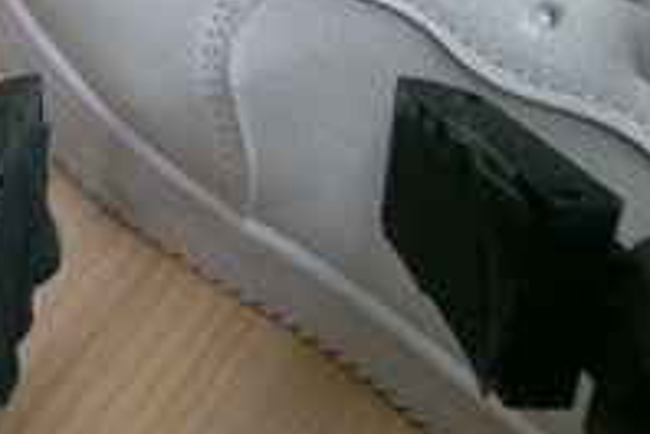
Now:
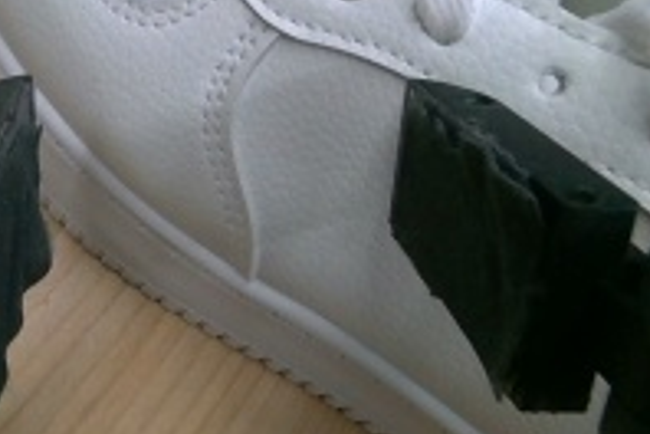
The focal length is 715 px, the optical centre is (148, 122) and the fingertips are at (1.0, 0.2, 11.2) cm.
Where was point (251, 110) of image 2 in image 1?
[251, 47]
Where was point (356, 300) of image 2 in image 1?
[349, 237]
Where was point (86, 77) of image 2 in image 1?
[89, 14]
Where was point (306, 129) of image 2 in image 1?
[304, 67]
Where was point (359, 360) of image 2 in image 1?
[350, 297]
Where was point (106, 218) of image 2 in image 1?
[106, 159]
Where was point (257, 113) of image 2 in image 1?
[257, 50]
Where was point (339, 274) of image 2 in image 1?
[333, 211]
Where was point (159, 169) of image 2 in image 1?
[159, 106]
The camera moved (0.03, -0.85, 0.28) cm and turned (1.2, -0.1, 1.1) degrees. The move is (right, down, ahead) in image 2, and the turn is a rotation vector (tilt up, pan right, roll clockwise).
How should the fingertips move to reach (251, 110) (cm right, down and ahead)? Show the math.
Match in image 1: (251, 47)
Lens distortion: small
Without the rotation = (251, 47) rotated by (-1.2, 0.1, -1.1) degrees = (251, 60)
Parallax in y = 60 − 110 = -50 px
Pixels from centre = 60 − 122 = -62 px
Depth = (focal length × move down − pixels from centre × move ahead) ÷ parallax = (715 × (-0.85) − (-62) × 0.28) ÷ (-50) = (-607.75 − (-17.36)) ÷ (-50) = -590.39 ÷ (-50) = 11.8 cm
Right of the camera = (x − centre x) × depth ÷ focal length = (251 − 148) × 11.8 ÷ 715 = 1.7 cm
Down from the camera = (y − centre y) × depth ÷ focal length = (110 − 122) × 11.8 ÷ 715 = -0.2 cm
From the fingertips = (right, down, depth) − fingertips = (1.7, -0.2, 11.8) − (1.0, 0.2, 11.2) = (0.7, -0.4, 0.6) cm
Between the fingers? maybe
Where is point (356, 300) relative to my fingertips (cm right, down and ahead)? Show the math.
Match in image 1: (349, 237)
Lens distortion: small
Without the rotation = (349, 237) rotated by (-1.2, 0.1, -1.1) degrees = (353, 249)
Parallax in y = 249 − 300 = -51 px
Pixels from centre = 249 − 122 = 127 px
Depth = (focal length × move down − pixels from centre × move ahead) ÷ parallax = (715 × (-0.85) − 127 × 0.28) ÷ (-51) = (-607.75 − 35.56) ÷ (-51) = -643.31 ÷ (-51) = 12.6 cm
Right of the camera = (x − centre x) × depth ÷ focal length = (356 − 148) × 12.6 ÷ 715 = 3.7 cm
Down from the camera = (y − centre y) × depth ÷ focal length = (300 − 122) × 12.6 ÷ 715 = 3.1 cm
From the fingertips = (right, down, depth) − fingertips = (3.7, 3.1, 12.6) − (1.0, 0.2, 11.2) = (2.7, 2.9, 1.4) cm
Between the fingers? no
